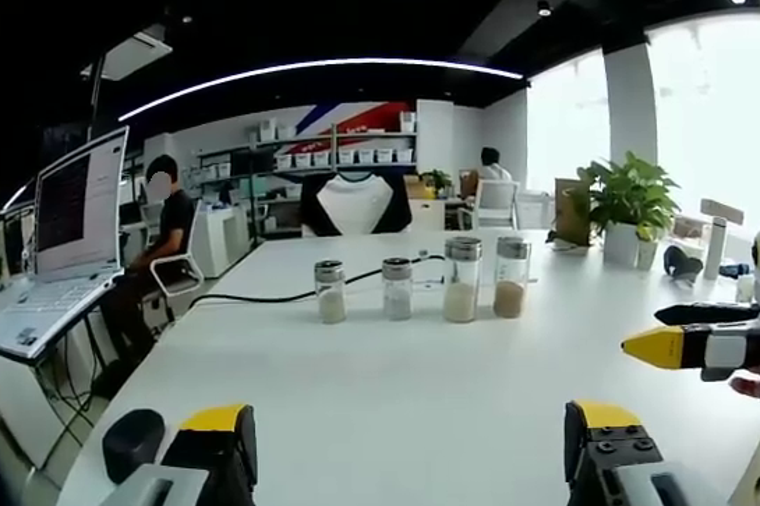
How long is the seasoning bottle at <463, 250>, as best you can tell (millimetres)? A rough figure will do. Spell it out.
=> one hundred thirty-one millimetres
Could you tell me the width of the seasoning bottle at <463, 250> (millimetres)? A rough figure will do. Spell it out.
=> fifty-three millimetres
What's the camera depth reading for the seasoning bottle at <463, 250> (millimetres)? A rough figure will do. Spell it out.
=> four hundred nineteen millimetres
